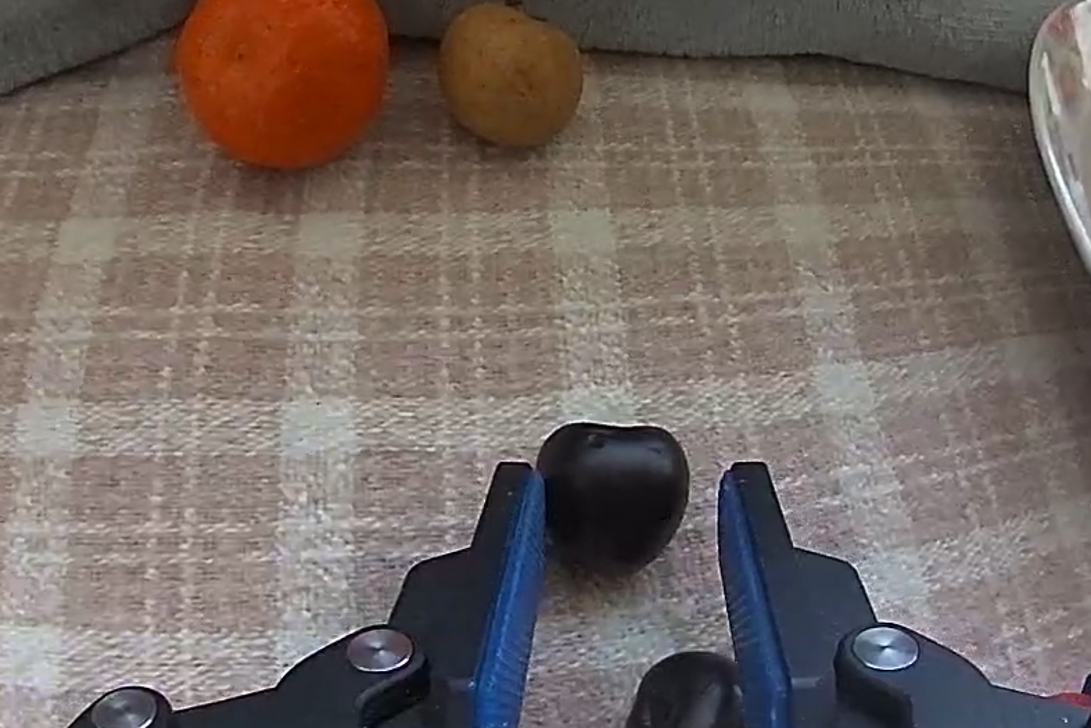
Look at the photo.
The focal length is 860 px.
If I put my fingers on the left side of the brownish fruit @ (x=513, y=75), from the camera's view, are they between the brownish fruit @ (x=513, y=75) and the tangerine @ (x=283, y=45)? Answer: yes
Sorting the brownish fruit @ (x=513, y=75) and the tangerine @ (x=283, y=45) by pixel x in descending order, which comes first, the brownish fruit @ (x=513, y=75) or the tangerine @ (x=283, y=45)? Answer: the brownish fruit
